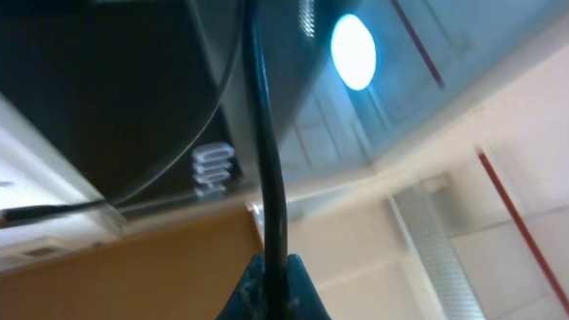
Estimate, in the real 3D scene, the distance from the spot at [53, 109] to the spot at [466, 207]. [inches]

Looks like 81.0 in.

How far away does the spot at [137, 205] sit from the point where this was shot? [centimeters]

Estimated at 92.2 cm.

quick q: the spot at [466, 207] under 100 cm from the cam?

no

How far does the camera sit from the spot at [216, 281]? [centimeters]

The camera is 95.5 cm from the spot at [216, 281].

